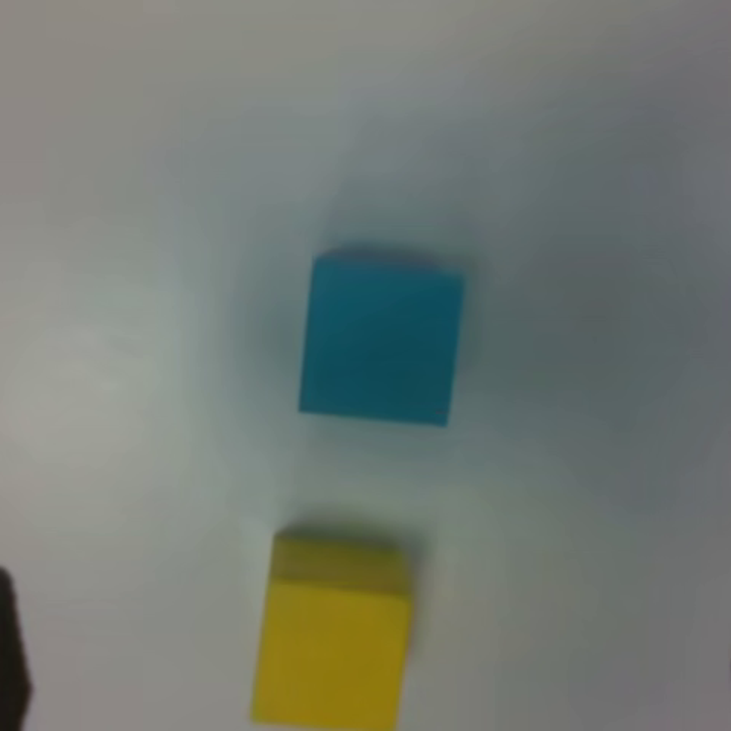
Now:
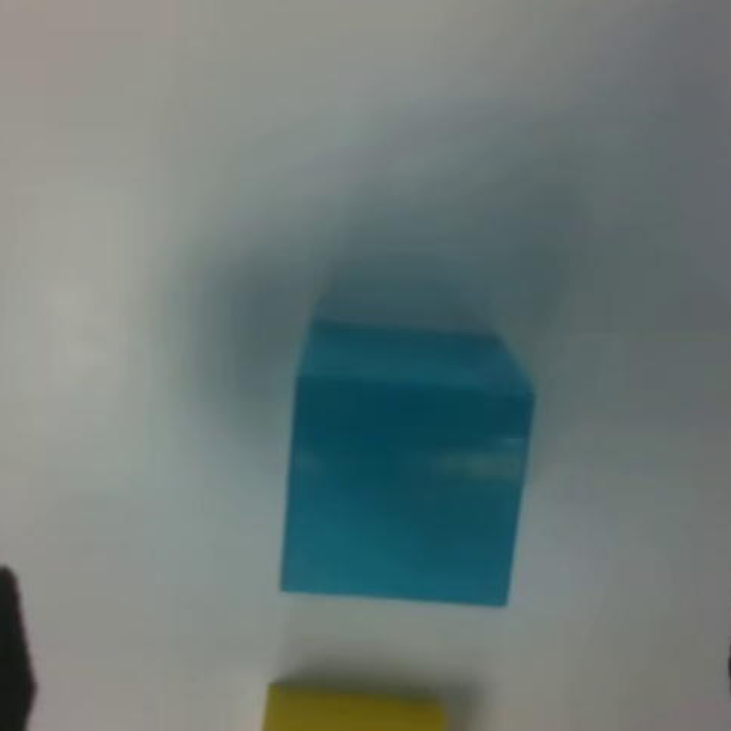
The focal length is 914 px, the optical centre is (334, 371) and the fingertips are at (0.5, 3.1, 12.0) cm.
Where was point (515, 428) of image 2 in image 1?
[451, 298]
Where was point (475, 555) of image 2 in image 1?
[426, 384]
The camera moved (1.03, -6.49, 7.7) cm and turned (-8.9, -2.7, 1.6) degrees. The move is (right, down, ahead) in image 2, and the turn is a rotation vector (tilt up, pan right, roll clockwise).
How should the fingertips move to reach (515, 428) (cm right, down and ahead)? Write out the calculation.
In image 1: (451, 298)
Lens distortion: small
Corrected for the turn = (451, 298) rotated by (8.9, 2.7, -1.6) degrees = (495, 147)
Shift in y = 147 - 428 = -281 px
Pixels from centre = 147 - 371 = -224 px
Depth = (focal length * move down - pixels from centre * move ahead) / shift = (914 * (-6.49) - (-224) * 7.7) / (-281) = (-5931.86 - (-1724.8)) / (-281) = -4207.06 / (-281) = 15.0 cm
Right of the camera = (x - centre x) * depth / focal length = (515 - 334) * 15.0 / 914 = 3.0 cm
Down from the camera = (y - centre y) * depth / focal length = (428 - 371) * 15.0 / 914 = 0.9 cm
Offset = (right, down, depth) - fingertips = (3.0, 0.9, 15.0) - (0.5, 3.1, 12.0) = (2.5, -2.2, 3.0) cm
Would closing now pinch that exact spot? no
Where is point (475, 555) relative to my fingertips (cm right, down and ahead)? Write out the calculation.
In image 1: (426, 384)
Lens distortion: small
Corrected for the turn = (426, 384) rotated by (8.9, 2.7, -1.6) degrees = (469, 238)
Shift in y = 238 - 555 = -317 px
Pixels from centre = 238 - 371 = -133 px
Depth = (focal length * move down - pixels from centre * move ahead) / shift = (914 * (-6.49) - (-133) * 7.7) / (-317) = (-5931.86 - (-1024.1)) / (-317) = -4907.76 / (-317) = 15.5 cm
Right of the camera = (x - centre x) * depth / focal length = (475 - 334) * 15.5 / 914 = 2.4 cm
Down from the camera = (y - centre y) * depth / focal length = (555 - 371) * 15.5 / 914 = 3.1 cm
Offset = (right, down, depth) - fingertips = (2.4, 3.1, 15.5) - (0.5, 3.1, 12.0) = (1.9, 0.0, 3.5) cm
Would closing now pinch that exact spot? no
